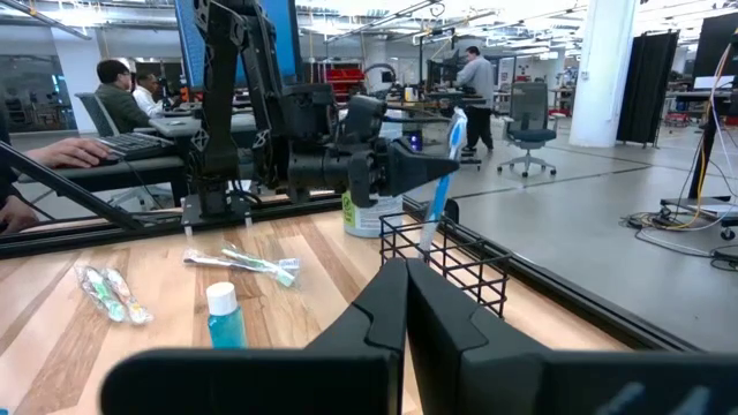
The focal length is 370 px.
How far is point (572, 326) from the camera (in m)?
0.399
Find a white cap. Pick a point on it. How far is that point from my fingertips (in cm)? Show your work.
Where the fingertips would meet: pixel (405, 270), depth ≈ 10.9 cm
White cap: pixel (228, 304), depth ≈ 28.9 cm
Ahead = object depth - fingertip depth = 28.9 - 10.9 = 18.0 cm
Right of the fingertips ≈ -12.0 cm
Down from the fingertips ≈ 5.8 cm
Total distance = sqrt(ahead^2 + right^2 + down^2) = sqrt(18.0^2 + (-12.0)^2 + 5.8^2) = 22.4 cm
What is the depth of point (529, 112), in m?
4.288
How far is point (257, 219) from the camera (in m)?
0.733
